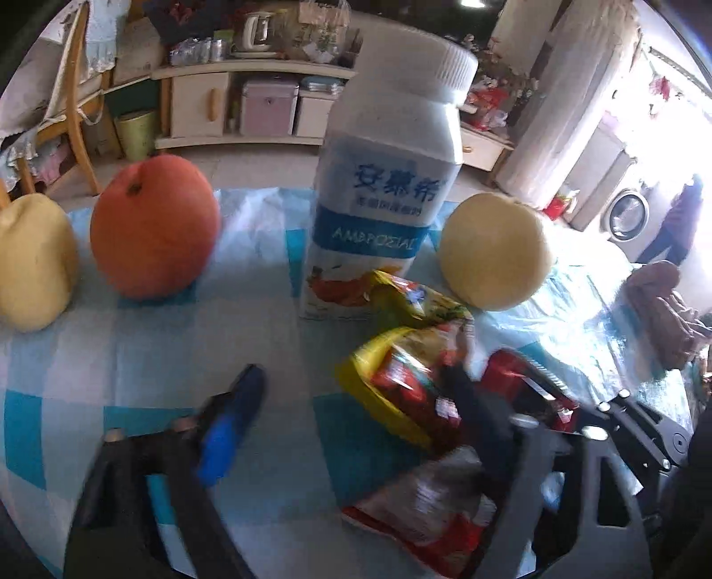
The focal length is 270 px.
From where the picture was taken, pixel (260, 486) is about 8.4cm away.
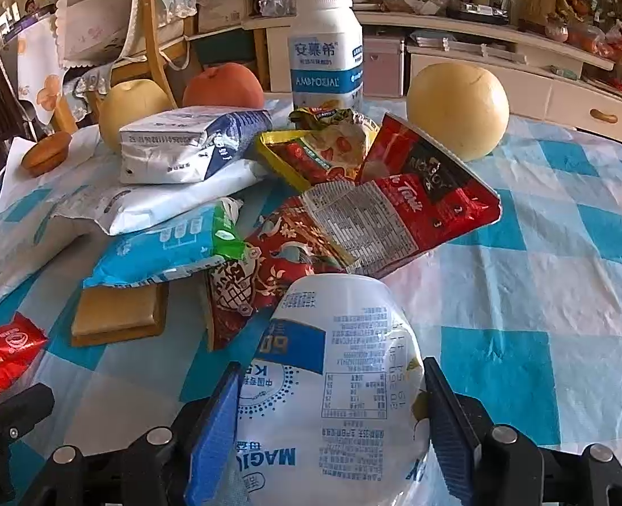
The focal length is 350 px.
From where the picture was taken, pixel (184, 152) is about 16.2cm away.
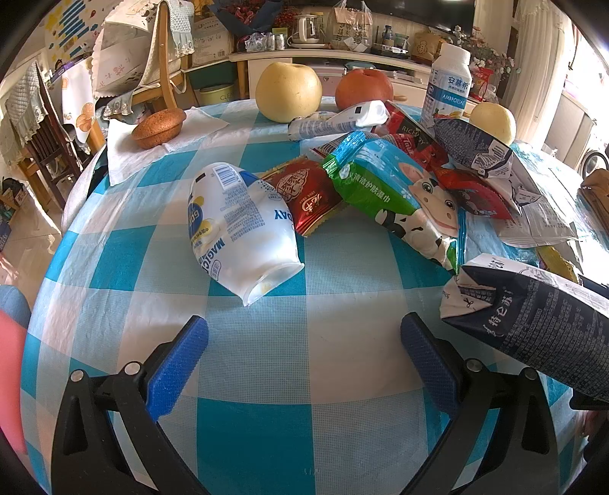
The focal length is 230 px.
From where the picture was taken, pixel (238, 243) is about 10.7cm away.
